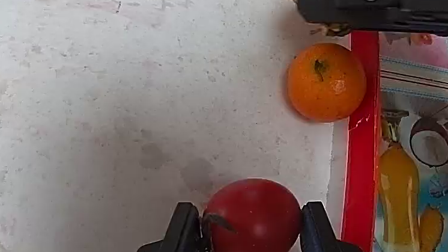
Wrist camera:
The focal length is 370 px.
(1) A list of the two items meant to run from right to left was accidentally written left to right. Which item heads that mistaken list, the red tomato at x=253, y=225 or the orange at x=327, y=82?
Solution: the red tomato
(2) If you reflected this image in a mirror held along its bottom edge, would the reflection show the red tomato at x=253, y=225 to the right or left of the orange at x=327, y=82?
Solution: left
